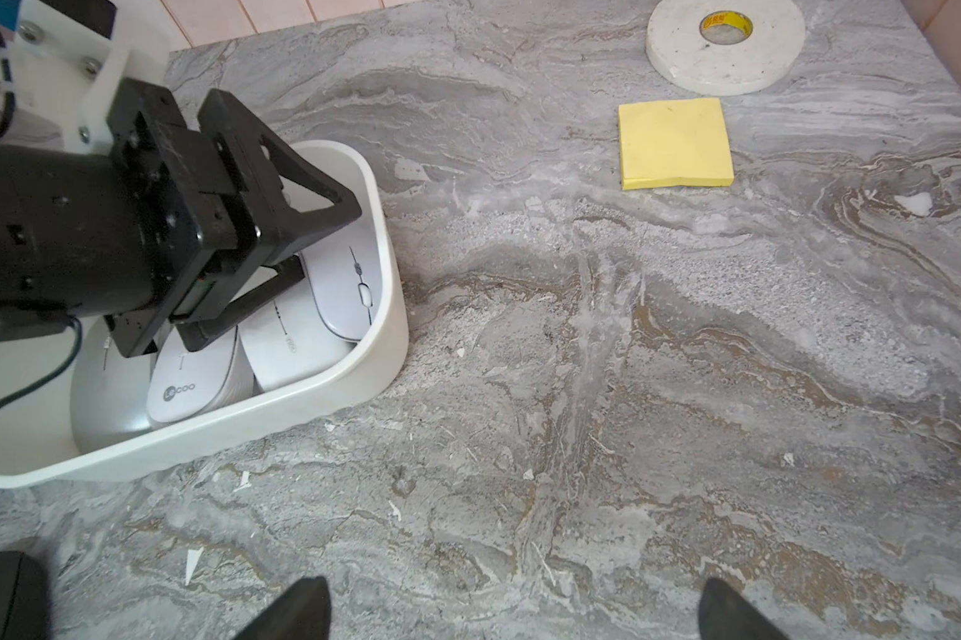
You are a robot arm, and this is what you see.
Prompt: The gripper needs to line up with the white storage box at (18, 450); what side-to-side move does that take? I need it in mm.
Response: left by 286mm

Prompt: How far must I push the gripper forward so the fingertips line up with the white storage box at (18, 450)? I need it in mm.
Response: about 128mm

